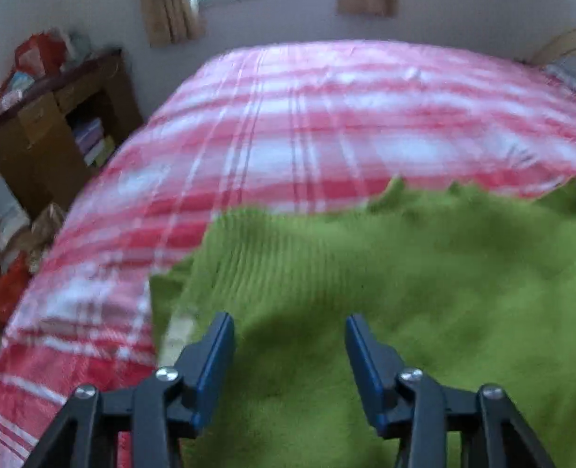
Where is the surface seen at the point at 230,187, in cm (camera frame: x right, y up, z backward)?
(-5.2, 4.3, -25.8)

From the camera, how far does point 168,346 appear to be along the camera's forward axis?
138 millimetres

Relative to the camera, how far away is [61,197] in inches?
40.68

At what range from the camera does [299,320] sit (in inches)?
5.70

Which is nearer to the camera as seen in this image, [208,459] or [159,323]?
[208,459]

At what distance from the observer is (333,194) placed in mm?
237

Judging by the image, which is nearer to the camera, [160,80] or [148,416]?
[148,416]

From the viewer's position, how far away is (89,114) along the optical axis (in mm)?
1376

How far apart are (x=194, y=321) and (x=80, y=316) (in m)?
0.10

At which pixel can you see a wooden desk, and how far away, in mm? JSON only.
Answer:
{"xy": [55, 125], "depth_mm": 951}

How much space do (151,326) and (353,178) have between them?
203mm

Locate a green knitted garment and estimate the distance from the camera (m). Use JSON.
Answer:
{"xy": [411, 303], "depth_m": 0.153}

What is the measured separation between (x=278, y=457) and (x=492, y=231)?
0.20 meters

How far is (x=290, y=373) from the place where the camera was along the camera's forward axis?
0.13 m

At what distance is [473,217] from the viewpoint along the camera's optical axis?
17.9 centimetres

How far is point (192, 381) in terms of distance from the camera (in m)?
0.07

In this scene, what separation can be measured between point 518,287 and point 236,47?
1.90 m

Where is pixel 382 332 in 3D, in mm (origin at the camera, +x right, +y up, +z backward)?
(52, -54, -144)

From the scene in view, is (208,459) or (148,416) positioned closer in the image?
(148,416)
